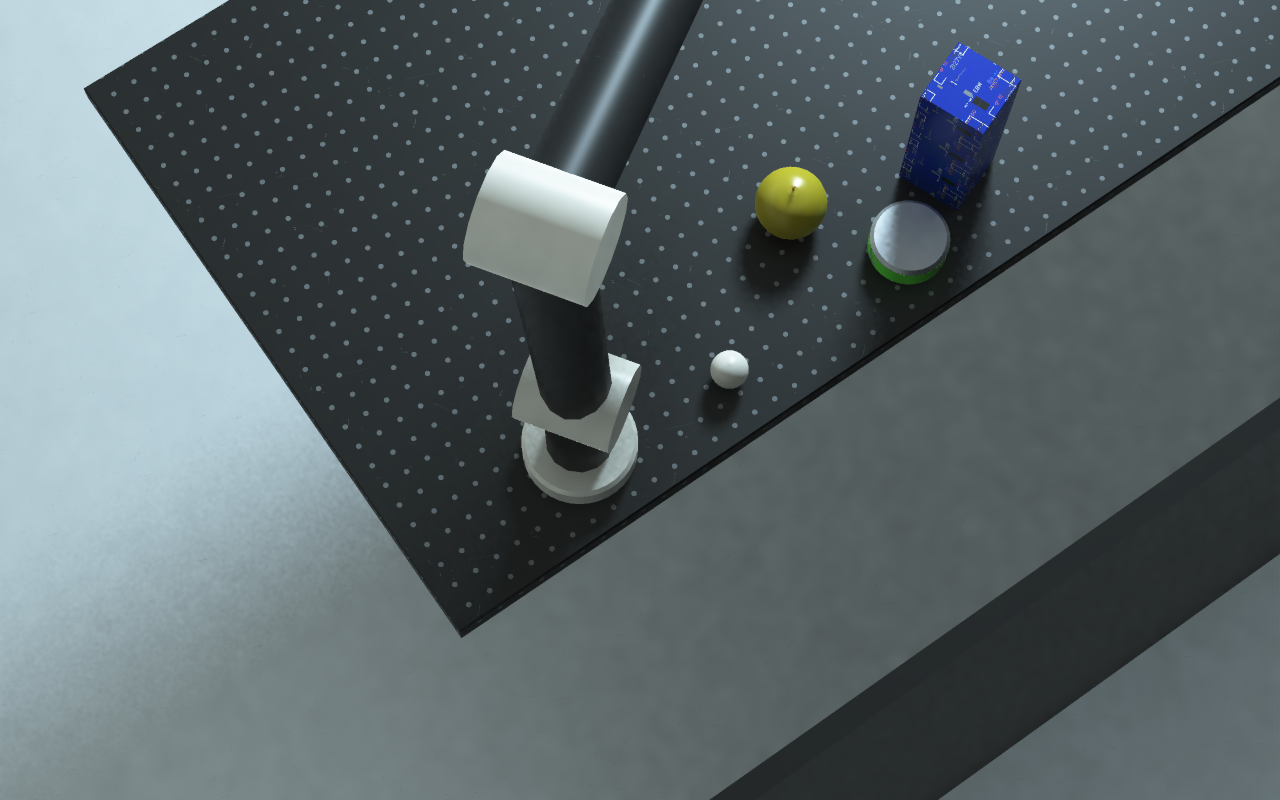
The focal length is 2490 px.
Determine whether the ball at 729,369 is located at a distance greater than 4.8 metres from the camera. No
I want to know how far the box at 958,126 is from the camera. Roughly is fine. 2.5 metres
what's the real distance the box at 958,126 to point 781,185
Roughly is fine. 0.2 metres
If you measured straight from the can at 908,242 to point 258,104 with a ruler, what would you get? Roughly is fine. 0.7 metres
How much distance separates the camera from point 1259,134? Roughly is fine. 3.7 metres
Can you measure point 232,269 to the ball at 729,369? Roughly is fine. 0.5 metres
